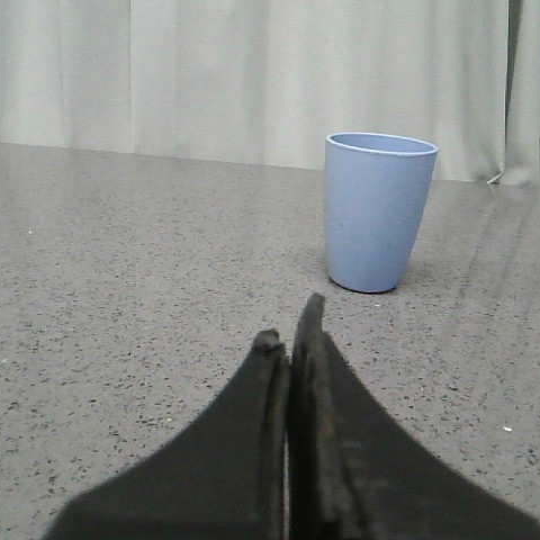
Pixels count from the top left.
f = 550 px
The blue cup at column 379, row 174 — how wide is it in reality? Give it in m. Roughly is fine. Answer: around 0.07 m
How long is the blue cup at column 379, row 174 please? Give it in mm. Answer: around 121 mm
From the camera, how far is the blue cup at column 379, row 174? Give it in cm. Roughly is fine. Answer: around 36 cm
